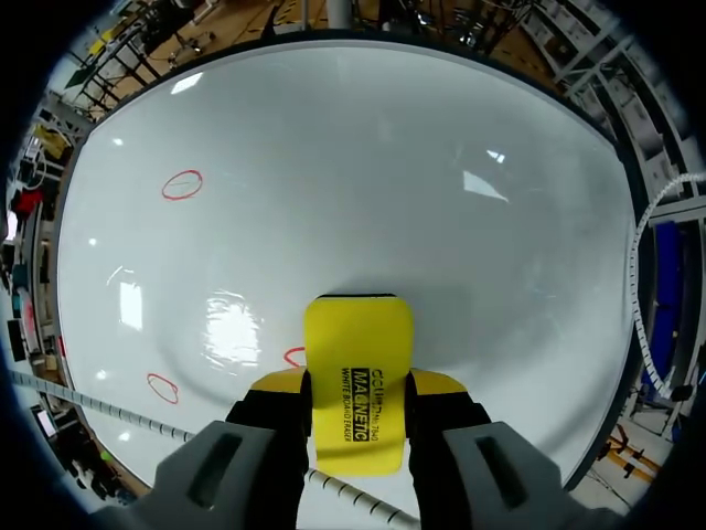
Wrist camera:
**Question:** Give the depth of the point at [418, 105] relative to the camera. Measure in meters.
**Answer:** Roughly 0.130 meters from the viewpoint.

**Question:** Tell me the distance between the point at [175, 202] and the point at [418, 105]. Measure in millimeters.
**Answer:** I'd say 189 millimeters.

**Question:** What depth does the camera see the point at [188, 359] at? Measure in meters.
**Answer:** I'd estimate 0.125 meters.

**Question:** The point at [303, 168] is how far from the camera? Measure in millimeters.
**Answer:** I'd say 128 millimeters.

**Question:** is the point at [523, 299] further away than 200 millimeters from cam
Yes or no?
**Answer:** No.

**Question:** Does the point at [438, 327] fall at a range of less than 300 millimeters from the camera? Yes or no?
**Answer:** Yes.

